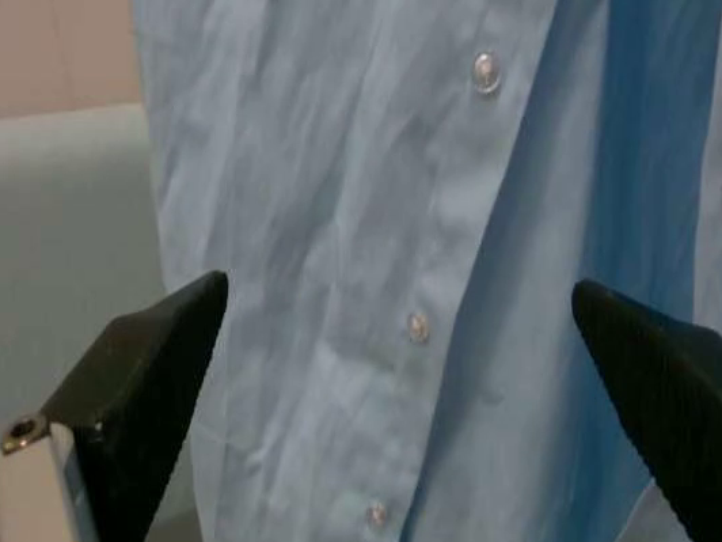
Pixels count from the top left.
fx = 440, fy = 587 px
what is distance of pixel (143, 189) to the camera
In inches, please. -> The camera is 19.4 in from pixel (143, 189).
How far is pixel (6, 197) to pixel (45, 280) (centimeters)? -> Approximately 7.1 cm.
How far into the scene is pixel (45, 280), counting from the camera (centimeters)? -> Roughly 46.9 cm.
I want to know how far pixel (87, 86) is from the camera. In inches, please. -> Roughly 20.8 in.
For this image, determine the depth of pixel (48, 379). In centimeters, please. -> It's roughly 48.2 cm from the lens.
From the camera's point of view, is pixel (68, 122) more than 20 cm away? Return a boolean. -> true
